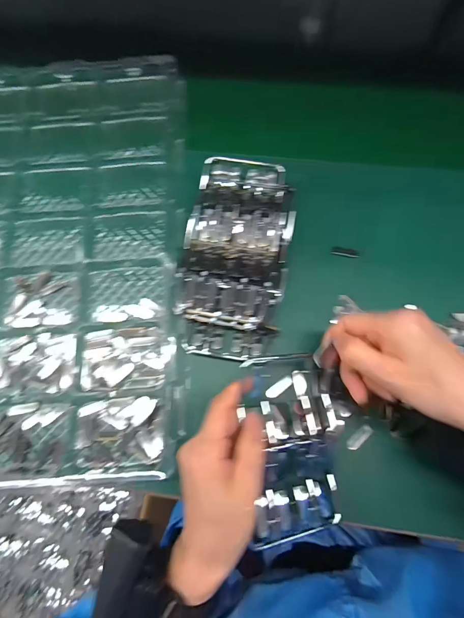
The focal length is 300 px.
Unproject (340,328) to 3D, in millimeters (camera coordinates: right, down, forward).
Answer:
(87, 15, 245)

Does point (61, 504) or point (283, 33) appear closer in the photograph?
point (61, 504)

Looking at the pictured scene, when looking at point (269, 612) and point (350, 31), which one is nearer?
point (269, 612)

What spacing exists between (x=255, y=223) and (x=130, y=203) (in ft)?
0.53

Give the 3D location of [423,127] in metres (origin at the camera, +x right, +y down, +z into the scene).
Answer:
(0.457, -0.435, 0.726)

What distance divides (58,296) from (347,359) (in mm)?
304

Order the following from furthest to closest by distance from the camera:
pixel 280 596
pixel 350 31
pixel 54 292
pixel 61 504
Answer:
pixel 350 31, pixel 61 504, pixel 54 292, pixel 280 596

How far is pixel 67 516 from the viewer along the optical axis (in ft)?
2.10

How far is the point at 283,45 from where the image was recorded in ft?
3.60

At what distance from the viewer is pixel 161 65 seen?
41.6cm

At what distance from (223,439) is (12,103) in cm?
49.8

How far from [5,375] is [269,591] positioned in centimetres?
31.5

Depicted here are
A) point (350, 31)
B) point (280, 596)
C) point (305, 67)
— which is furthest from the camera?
point (305, 67)

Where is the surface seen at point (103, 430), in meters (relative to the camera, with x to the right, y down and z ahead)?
(-0.126, 0.119, 0.297)

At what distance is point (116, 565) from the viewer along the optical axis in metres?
0.21

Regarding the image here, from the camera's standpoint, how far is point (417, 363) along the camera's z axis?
0.20 meters

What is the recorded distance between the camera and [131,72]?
1.363 feet

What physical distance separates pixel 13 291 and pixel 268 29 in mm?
1243

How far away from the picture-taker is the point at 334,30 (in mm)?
1042

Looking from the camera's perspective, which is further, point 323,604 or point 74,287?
point 74,287

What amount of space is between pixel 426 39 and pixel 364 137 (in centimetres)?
48.5

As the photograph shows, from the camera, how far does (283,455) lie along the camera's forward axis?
0.824ft

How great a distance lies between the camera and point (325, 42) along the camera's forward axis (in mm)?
1076
